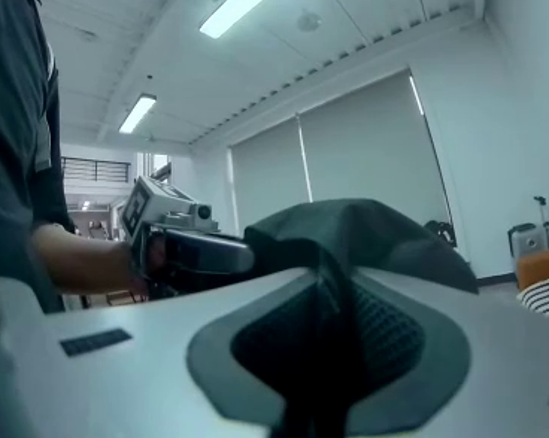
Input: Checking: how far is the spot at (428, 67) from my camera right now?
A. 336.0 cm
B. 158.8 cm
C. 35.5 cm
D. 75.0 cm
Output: B. 158.8 cm
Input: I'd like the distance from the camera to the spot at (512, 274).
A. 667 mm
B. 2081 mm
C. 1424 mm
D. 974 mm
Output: C. 1424 mm
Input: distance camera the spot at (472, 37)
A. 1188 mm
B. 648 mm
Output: A. 1188 mm
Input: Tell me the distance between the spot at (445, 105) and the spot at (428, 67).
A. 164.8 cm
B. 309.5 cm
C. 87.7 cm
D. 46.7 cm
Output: D. 46.7 cm
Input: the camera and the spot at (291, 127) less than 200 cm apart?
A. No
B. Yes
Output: A. No
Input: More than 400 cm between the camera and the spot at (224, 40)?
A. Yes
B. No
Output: B. No
